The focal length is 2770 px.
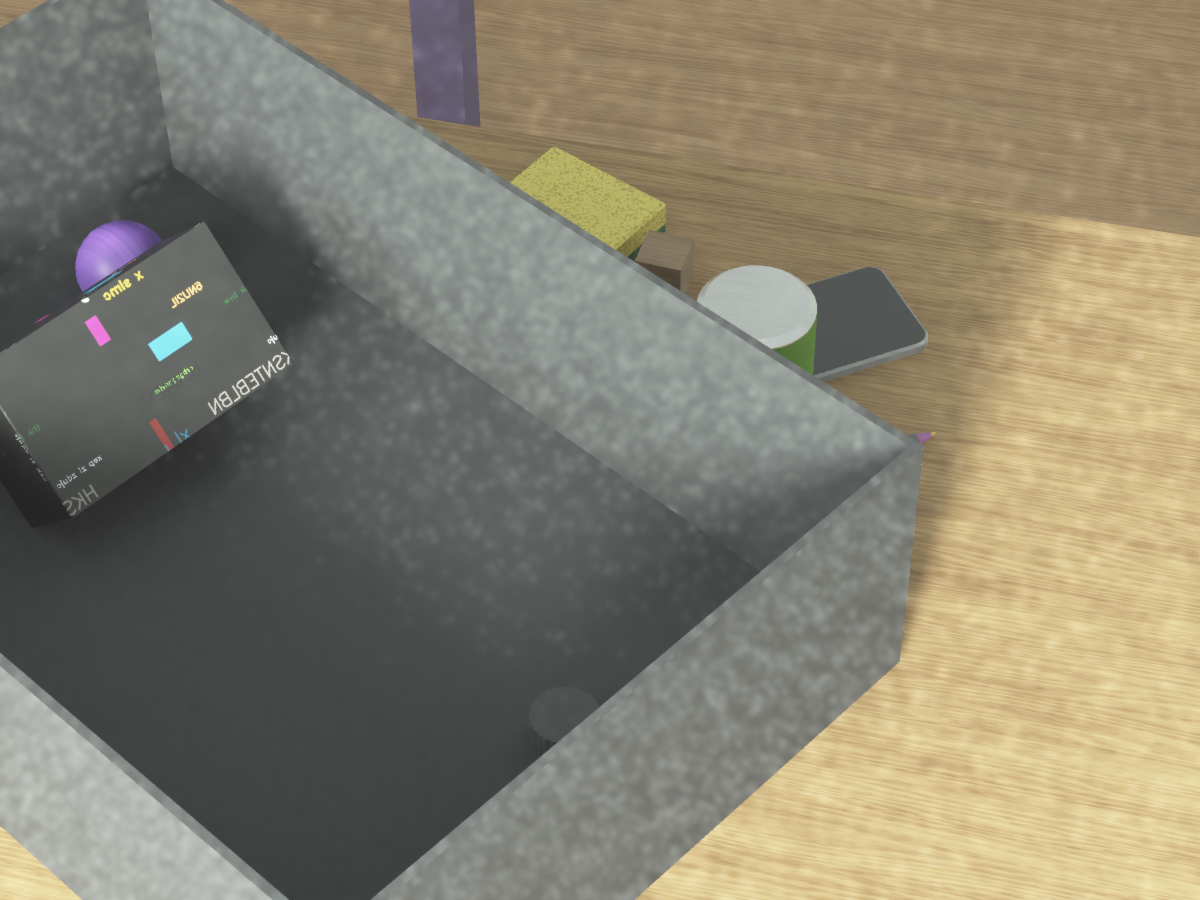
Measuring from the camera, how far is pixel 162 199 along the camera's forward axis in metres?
1.752

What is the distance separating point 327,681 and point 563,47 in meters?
1.919

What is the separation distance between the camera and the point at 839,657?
4.689 feet

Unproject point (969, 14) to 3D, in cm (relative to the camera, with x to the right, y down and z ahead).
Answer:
(44.6, -52.5, 334.1)

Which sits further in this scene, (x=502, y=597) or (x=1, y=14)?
(x=1, y=14)

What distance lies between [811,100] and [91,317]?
1818 mm

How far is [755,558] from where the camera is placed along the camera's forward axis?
1532 millimetres

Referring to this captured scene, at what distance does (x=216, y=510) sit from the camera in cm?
157.1

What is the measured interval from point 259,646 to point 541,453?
20.7 centimetres

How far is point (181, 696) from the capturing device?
1.479m

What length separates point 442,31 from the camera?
2.997m

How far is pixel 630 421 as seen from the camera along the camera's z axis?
1.547 meters

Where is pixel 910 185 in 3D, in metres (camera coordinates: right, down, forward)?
(0.351, -0.299, 3.130)

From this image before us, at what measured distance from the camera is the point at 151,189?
5.770 ft

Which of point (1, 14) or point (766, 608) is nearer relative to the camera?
point (766, 608)

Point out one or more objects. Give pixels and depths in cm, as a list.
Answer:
- cube (668,258): 167.2 cm

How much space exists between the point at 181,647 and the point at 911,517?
404 millimetres

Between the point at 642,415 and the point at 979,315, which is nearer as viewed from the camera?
the point at 642,415
